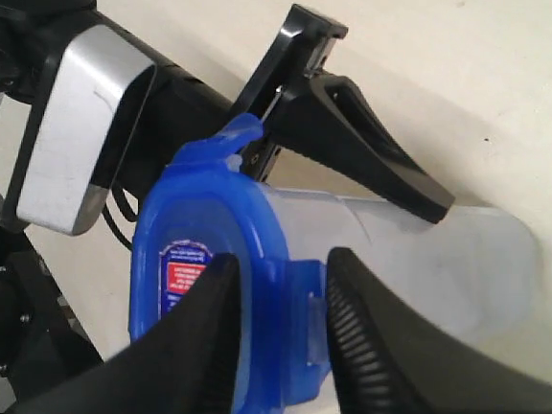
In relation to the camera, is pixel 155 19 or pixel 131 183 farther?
pixel 155 19

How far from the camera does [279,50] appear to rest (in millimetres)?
167

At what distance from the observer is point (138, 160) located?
20.1 centimetres

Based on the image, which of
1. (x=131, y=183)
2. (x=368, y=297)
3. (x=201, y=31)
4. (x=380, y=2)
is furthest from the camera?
(x=201, y=31)

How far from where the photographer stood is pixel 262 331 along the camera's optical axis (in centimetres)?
11.4

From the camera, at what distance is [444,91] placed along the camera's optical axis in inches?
9.69

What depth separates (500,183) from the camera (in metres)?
0.235

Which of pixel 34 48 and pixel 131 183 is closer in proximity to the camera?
pixel 34 48

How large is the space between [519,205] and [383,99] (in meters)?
0.088

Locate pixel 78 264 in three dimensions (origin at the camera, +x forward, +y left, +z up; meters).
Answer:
(0.439, 0.183, -0.052)

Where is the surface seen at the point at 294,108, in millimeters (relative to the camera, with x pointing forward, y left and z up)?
(172, -7, 36)

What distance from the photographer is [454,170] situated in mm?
246

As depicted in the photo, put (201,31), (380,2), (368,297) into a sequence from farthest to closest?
(201,31)
(380,2)
(368,297)

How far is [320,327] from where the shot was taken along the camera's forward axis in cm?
12.0

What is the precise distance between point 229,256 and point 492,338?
7.04 inches

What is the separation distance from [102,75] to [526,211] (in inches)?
7.76

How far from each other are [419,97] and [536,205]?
7.8cm

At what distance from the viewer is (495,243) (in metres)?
0.209

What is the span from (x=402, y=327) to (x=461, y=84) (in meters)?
0.195

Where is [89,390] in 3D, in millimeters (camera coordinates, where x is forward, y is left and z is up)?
(60, 23, -23)

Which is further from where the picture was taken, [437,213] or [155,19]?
[155,19]

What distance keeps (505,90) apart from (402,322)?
189 mm

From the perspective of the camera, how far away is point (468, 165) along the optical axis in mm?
242
